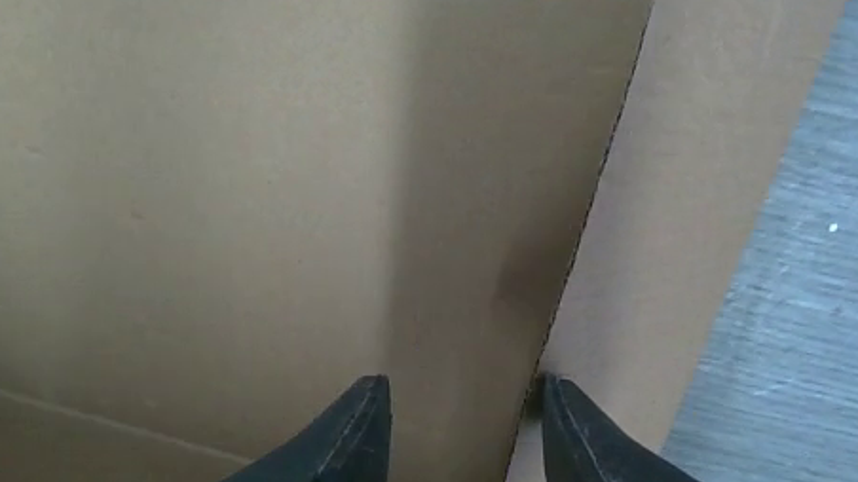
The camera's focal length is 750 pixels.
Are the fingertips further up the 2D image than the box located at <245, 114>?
No.
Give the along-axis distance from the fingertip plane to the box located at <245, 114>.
0.066 m.
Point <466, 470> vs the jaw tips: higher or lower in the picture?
Lower.
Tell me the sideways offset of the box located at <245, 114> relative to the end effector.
Left: 0.051 m.
